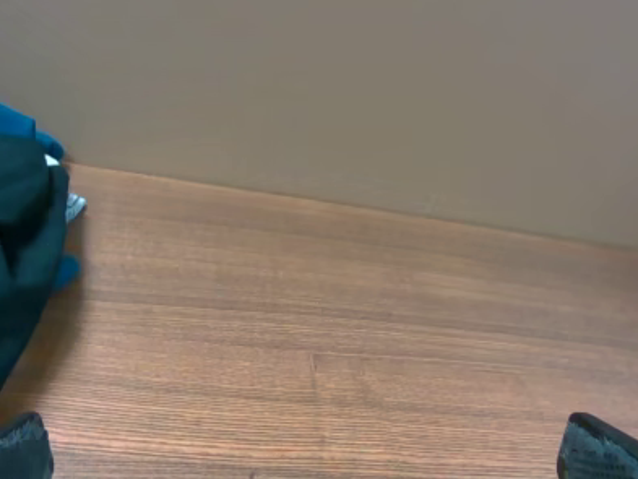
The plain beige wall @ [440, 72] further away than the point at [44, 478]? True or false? True
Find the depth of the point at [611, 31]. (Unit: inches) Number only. 21.9
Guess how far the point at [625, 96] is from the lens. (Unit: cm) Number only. 59.8
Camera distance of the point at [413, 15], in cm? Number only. 52.8
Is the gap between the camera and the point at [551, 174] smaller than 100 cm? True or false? True
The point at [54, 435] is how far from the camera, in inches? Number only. 11.0
